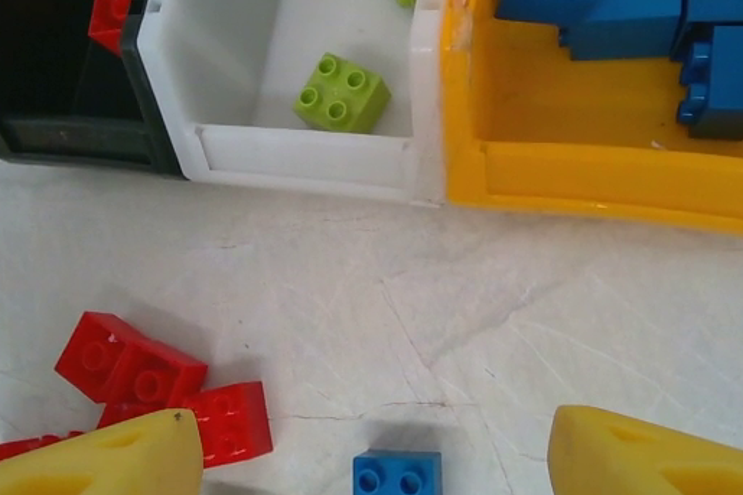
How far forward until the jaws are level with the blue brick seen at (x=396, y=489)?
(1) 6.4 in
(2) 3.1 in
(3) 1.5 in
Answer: (2)
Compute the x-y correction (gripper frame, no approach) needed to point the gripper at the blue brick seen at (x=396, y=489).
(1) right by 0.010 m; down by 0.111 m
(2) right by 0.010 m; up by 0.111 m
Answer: (1)
